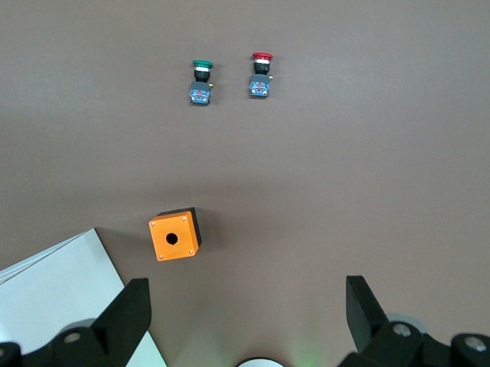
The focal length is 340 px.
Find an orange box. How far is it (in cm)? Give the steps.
Location: (175, 229)
Edges: (170, 211), (180, 257)
Span in pixels = sqrt((180 - 170)^2 + (257 - 211)^2) = 47 px
Real span ≈ 8.8 cm
Distance = focal length * real span / span in pixels = 340 * 8.8 / 47 = 63.7 cm
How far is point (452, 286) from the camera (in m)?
0.679
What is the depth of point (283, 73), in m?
0.633
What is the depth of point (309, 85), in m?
0.635
